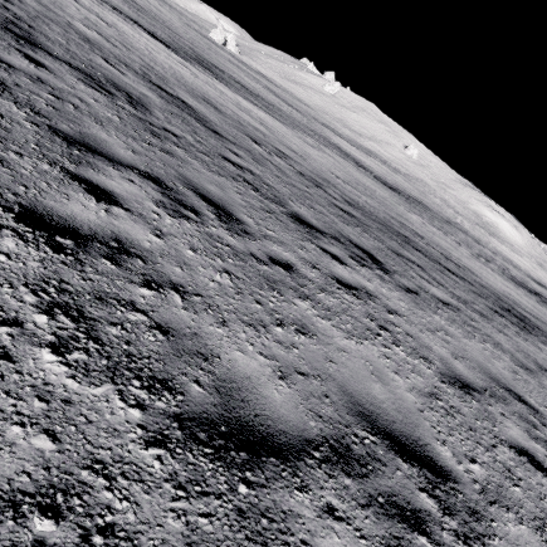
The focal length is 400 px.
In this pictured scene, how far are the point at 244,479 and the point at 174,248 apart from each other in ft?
8.07

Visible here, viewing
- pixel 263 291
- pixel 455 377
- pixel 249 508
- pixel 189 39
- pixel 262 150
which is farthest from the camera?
pixel 189 39

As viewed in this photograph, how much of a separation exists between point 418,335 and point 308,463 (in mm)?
4036

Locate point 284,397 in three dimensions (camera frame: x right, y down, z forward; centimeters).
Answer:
(11, 96, 318)

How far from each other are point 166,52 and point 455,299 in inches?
714

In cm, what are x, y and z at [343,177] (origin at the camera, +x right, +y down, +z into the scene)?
(347, -465, 1898)

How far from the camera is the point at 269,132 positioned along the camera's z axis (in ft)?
55.7

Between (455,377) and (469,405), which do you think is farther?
(455,377)

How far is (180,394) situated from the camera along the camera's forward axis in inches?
104

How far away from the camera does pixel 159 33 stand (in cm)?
2716

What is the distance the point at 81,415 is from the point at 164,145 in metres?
5.71

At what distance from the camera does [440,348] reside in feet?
20.5

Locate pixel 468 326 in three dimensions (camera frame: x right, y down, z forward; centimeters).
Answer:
(436, 116, 855)

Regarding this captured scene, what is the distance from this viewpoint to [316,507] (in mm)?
2468

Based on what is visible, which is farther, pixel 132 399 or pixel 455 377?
pixel 455 377

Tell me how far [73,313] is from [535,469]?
5150 mm

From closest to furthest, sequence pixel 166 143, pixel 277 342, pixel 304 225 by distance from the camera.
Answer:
pixel 277 342
pixel 166 143
pixel 304 225

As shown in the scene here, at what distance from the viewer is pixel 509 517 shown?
347cm

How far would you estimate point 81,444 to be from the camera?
2.05 meters

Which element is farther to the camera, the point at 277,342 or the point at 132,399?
the point at 277,342

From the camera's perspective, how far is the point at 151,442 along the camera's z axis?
2.25 meters

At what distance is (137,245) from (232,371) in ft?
5.07

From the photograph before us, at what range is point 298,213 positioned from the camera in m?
8.36
